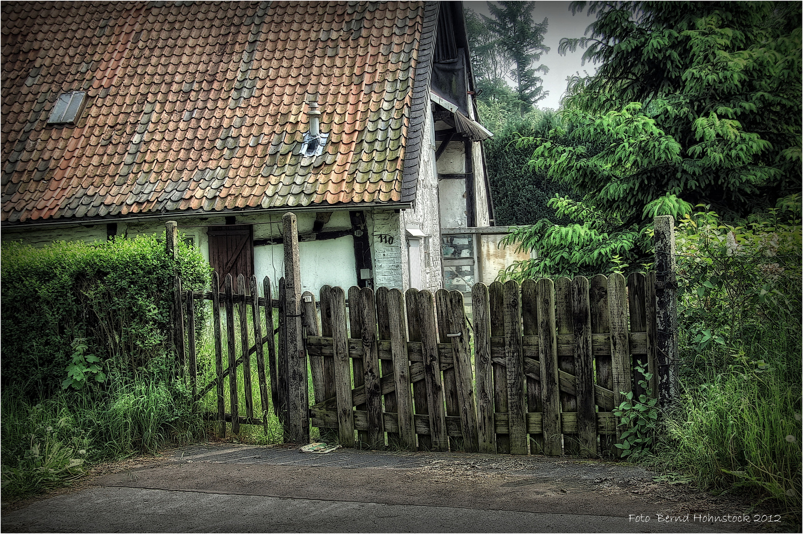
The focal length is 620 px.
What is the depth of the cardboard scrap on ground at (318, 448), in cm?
510.4
